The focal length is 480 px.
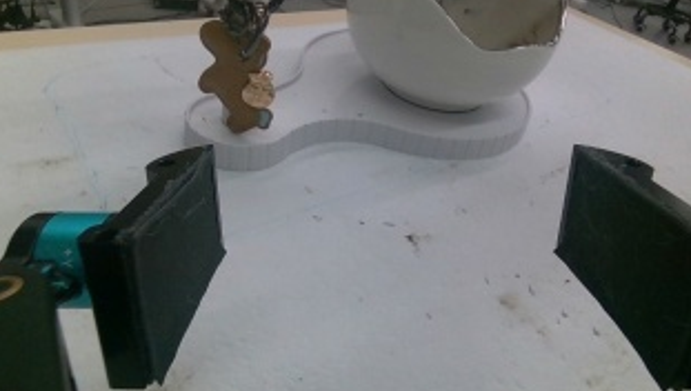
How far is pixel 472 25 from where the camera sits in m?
0.285

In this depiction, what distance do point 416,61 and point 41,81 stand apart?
0.224 meters

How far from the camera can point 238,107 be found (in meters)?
0.248

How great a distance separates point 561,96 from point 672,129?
0.092 meters

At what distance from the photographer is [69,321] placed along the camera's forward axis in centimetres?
17.4

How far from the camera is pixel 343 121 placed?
0.286 metres

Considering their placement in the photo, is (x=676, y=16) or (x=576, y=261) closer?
(x=576, y=261)

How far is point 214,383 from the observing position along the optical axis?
166 millimetres

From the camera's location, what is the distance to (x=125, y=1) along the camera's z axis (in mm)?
2040

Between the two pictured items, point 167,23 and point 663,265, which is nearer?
point 663,265

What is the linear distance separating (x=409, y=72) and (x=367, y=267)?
0.413 feet

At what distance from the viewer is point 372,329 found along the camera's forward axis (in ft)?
0.635

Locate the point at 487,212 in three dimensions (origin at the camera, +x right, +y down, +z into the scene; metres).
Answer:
(0.077, 0.009, 0.263)

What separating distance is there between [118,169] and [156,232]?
0.182 m

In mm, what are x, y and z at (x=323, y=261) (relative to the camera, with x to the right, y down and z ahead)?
(-10, 29, 216)

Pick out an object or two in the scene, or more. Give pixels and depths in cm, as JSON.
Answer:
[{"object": "brown gingerbread-shaped charm", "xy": [236, 74], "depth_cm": 23.8}]

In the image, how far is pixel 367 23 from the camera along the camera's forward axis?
27.9cm

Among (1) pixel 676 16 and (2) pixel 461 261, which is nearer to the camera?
(2) pixel 461 261
